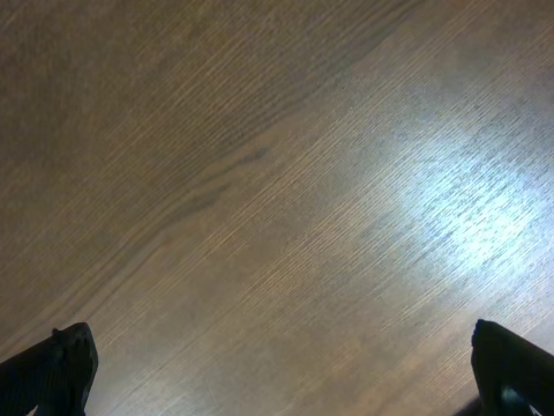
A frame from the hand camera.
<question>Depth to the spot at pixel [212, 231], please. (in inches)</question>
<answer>11.2 in</answer>
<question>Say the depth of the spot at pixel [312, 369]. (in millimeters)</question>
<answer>327 mm</answer>
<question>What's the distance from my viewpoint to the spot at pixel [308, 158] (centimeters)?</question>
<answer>27.8 cm</answer>
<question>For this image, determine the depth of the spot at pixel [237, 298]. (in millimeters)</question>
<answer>301 mm</answer>
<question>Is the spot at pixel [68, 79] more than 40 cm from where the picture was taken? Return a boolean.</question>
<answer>False</answer>
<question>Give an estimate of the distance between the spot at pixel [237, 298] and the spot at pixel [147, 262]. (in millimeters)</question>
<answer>75 mm</answer>
